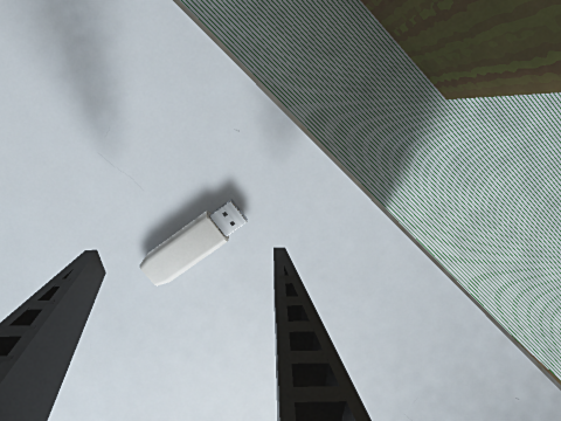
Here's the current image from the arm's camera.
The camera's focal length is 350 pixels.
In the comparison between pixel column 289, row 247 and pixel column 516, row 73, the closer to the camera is pixel column 289, row 247.
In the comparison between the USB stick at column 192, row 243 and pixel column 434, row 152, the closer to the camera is the USB stick at column 192, row 243.
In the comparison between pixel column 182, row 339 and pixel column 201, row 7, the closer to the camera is pixel column 182, row 339.
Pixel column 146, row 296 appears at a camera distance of 6.7 in.
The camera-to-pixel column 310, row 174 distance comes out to 6.2 in.
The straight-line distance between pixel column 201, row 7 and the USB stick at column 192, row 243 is 35.2 in.
